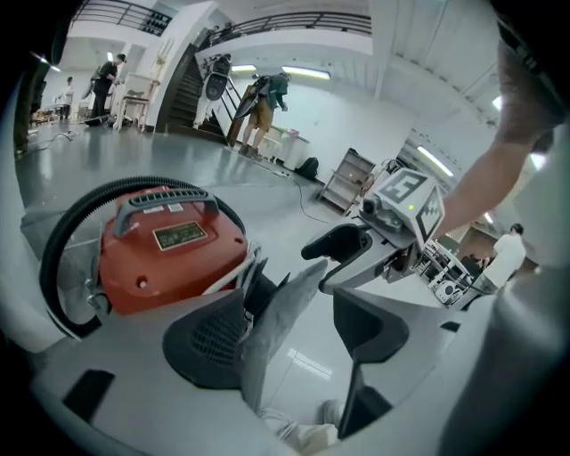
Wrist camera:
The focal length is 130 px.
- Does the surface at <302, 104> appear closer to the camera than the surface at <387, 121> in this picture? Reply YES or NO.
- NO
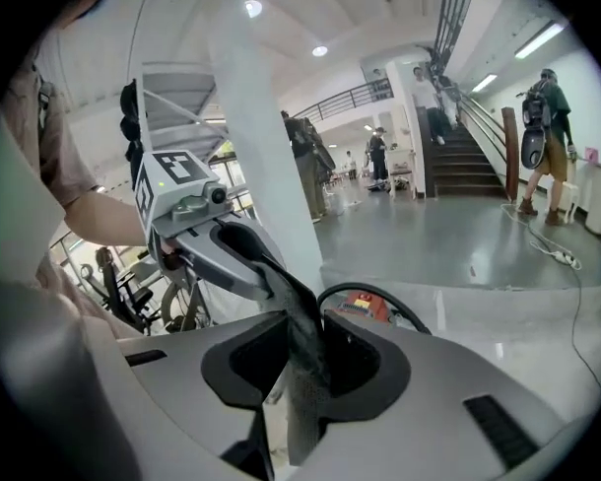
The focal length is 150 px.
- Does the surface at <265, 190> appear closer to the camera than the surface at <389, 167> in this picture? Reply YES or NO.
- YES
